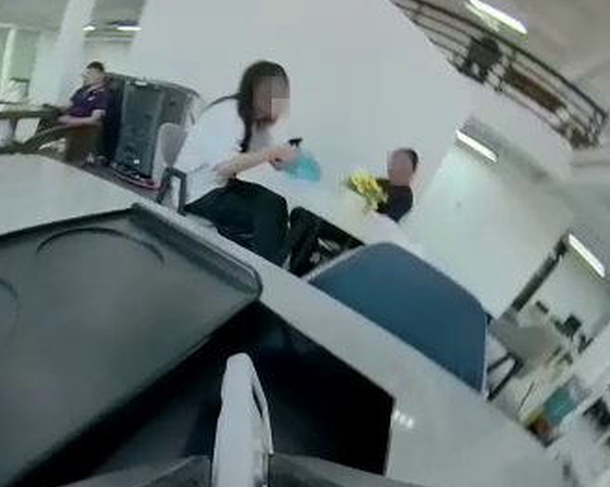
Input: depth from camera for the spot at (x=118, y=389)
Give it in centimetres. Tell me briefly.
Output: The spot at (x=118, y=389) is at a depth of 8.3 centimetres.
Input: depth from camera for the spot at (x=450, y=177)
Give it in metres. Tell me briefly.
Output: Seen from the camera, the spot at (x=450, y=177) lies at a depth of 4.109 metres.
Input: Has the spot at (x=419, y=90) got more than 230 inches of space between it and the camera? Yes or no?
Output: No.
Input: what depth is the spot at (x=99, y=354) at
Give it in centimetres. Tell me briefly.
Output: The spot at (x=99, y=354) has a depth from the camera of 9.2 centimetres.
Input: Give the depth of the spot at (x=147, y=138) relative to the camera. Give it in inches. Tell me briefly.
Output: Measured from the camera, the spot at (x=147, y=138) is 101.2 inches away.
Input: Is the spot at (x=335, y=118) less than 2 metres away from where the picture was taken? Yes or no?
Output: No.
